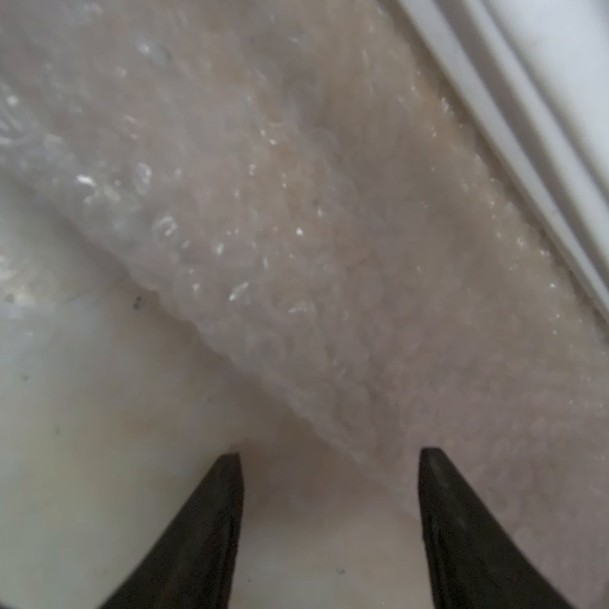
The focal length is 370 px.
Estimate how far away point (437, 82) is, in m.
0.102
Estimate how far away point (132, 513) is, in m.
0.088
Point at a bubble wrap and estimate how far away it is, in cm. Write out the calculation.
Position in the image: (214, 98)
Endpoints: (172, 312), (410, 32)
Size in pixels = √((410 - 172)² + (312 - 32)²) = 367 px
Actual size ≈ 9.1 cm
Depth = focal length · actual size / size in pixels = 370 · 9.1 / 367 = 9.2 cm
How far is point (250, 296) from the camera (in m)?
0.093
